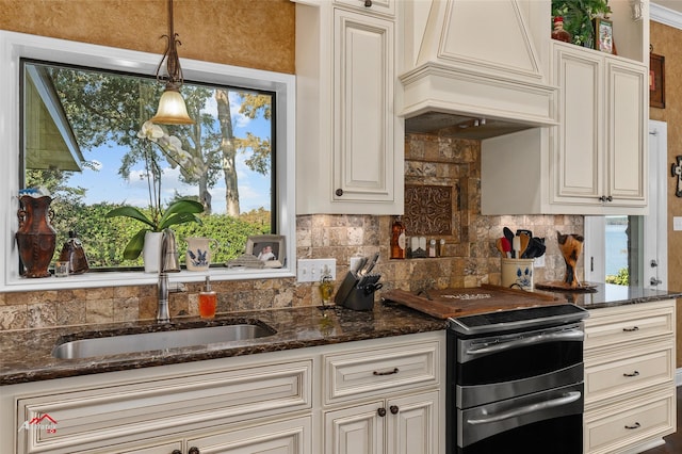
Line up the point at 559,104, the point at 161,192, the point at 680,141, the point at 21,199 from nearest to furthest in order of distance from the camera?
the point at 21,199 < the point at 161,192 < the point at 559,104 < the point at 680,141

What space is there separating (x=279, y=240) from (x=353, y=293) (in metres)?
0.45

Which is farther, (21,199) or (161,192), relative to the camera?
(161,192)

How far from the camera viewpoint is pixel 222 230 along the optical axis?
248cm

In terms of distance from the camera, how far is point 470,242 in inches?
118

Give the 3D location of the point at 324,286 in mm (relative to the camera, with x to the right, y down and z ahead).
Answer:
(-83, 298, 2473)

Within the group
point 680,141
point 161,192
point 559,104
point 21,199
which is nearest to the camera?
point 21,199

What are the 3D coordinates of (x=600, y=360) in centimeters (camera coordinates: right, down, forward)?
(137, 71, 260)

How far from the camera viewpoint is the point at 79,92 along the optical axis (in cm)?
219

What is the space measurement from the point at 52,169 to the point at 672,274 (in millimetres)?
4562

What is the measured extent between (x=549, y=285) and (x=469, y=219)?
68 centimetres

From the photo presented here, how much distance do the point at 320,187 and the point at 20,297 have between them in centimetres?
128

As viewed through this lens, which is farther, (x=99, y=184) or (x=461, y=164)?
(x=461, y=164)

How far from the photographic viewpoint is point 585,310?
240cm

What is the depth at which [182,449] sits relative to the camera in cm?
159

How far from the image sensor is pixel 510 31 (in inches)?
97.7

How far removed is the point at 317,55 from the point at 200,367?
1438 mm

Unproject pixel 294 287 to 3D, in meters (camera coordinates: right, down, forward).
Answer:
(-0.23, 0.30, 2.46)

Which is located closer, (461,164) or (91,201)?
(91,201)

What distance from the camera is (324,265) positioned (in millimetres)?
2523

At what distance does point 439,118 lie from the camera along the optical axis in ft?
8.04

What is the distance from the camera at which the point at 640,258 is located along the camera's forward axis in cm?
397

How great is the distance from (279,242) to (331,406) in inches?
35.4
